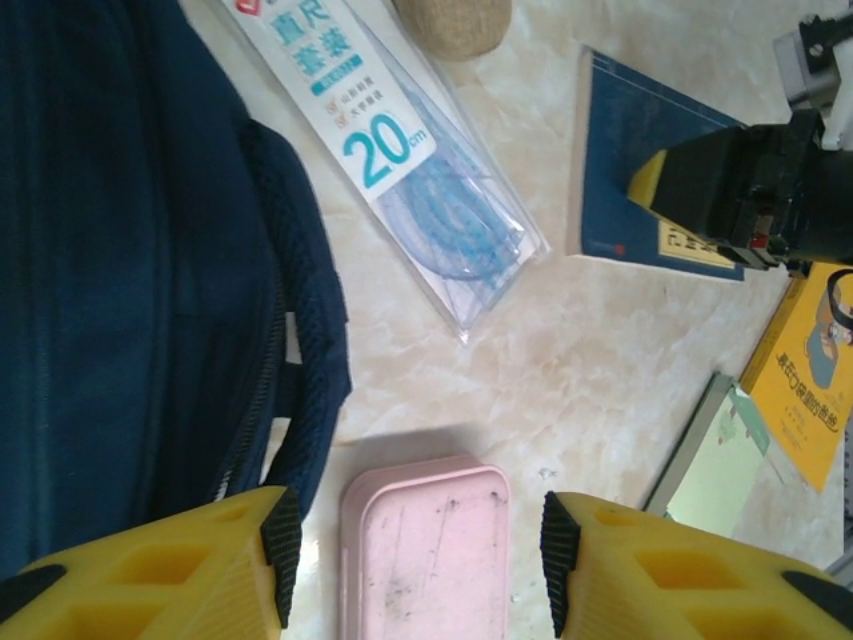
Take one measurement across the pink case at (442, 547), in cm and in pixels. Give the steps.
Actual size ≈ 9.0 cm
Edges: (338, 546), (508, 548)
Size in the image = √((508 - 338)² + (548 - 546)²) = 170 px
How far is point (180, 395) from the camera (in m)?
0.170
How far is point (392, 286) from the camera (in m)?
0.267
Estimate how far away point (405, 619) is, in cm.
24.7
